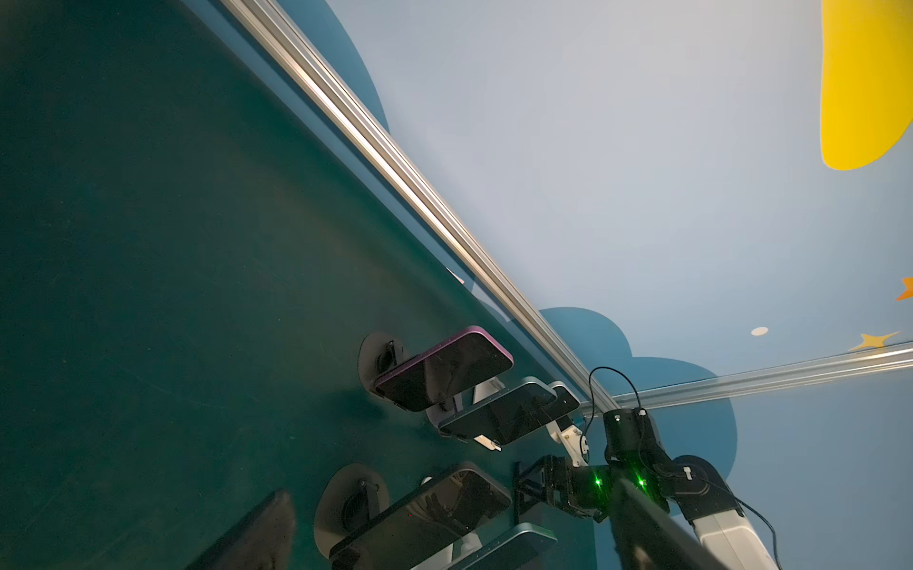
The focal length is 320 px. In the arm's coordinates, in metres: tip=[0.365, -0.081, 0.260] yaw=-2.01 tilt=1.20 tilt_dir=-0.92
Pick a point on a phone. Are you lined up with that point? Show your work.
Phone: pixel (467, 359)
Where the gripper would land if lowered straight down: (189, 510)
Offset right in the image ≈ 0.155 m
Offset up in the image ≈ 0.117 m
Image right, in the arm's axes = (cos(yaw), sin(yaw)) = (cos(-2.01), sin(-2.01)) = (-0.425, -0.905)
Image up, in the arm's axes = (-sin(yaw), cos(yaw)) = (0.905, -0.425)
Move = offset right · image right + offset up · image up = 0.155 · (-0.425, -0.905) + 0.117 · (0.905, -0.425) = (0.040, -0.190) m
Goal = tip + move = (0.365, -0.081) + (0.040, -0.190) = (0.405, -0.271) m
Distance to move = √(0.040² + (-0.190)²) = 0.194 m
Lined up (within 0.02 m)? 0.194 ≥ 0.02, so no
